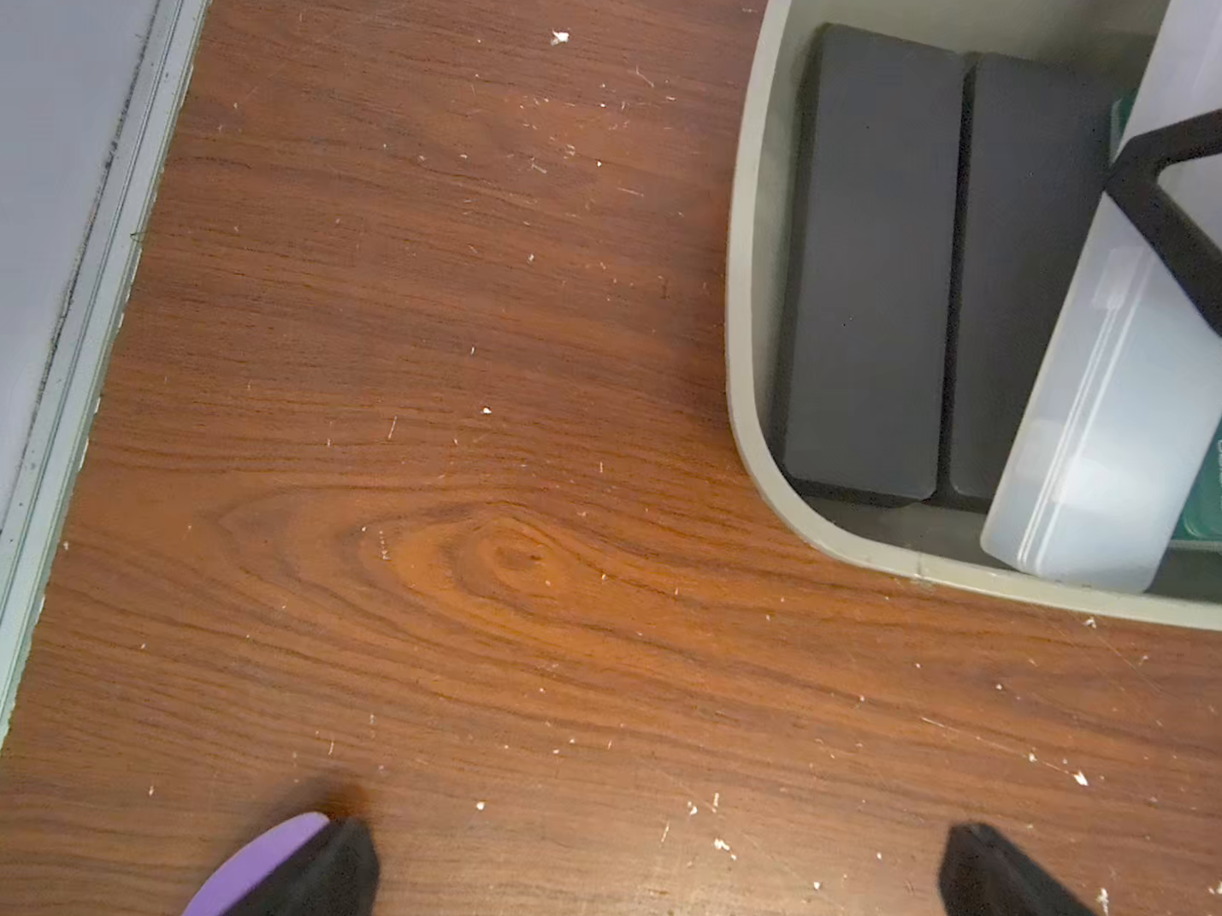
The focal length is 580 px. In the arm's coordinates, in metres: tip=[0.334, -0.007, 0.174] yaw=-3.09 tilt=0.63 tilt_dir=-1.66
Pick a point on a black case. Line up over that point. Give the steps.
Black case: pixel (1018, 262)
Spot straight below the gripper: (618, 674)
Error right in the image ≈ 0.175 m
Error up in the image ≈ 0.168 m
Image right, in the arm's axes = (cos(yaw), sin(yaw)) = (cos(-3.09), sin(-3.09)) = (-0.999, -0.052)
Image up, in the arm's axes = (-sin(yaw), cos(yaw)) = (0.052, -0.999)
Move = error right · image right + error up · image up = 0.175 · (-0.999, -0.052) + 0.168 · (0.052, -0.999) = (-0.166, -0.177) m
Target = tip + move = (0.334, -0.007) + (-0.166, -0.177) = (0.168, -0.184) m
Length of the move = √((-0.166)² + (-0.177)²) = 0.243 m
Lined up to begin with (within 0.02 m)? 0.243 ≥ 0.02, so no
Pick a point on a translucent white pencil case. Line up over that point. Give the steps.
Translucent white pencil case: pixel (1141, 333)
Spot straight below the gripper: (618, 674)
Error right in the image ≈ 0.167 m
Error up in the image ≈ 0.113 m
Image right, in the arm's axes = (cos(yaw), sin(yaw)) = (cos(-3.09), sin(-3.09)) = (-0.999, -0.052)
Image up, in the arm's axes = (-sin(yaw), cos(yaw)) = (0.052, -0.999)
Move = error right · image right + error up · image up = 0.167 · (-0.999, -0.052) + 0.113 · (0.052, -0.999) = (-0.161, -0.122) m
Target = tip + move = (0.334, -0.007) + (-0.161, -0.122) = (0.173, -0.129) m
Length of the move = √((-0.161)² + (-0.122)²) = 0.202 m
Lined up to begin with (within 0.02 m)? 0.202 ≥ 0.02, so no
